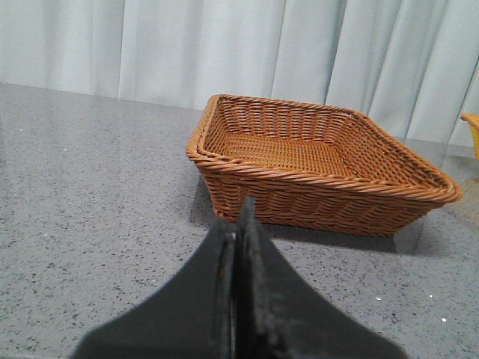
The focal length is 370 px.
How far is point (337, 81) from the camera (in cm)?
75.0
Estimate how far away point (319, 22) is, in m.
0.717
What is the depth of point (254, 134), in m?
0.598
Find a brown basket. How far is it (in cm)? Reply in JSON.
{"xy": [313, 186], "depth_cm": 29.4}
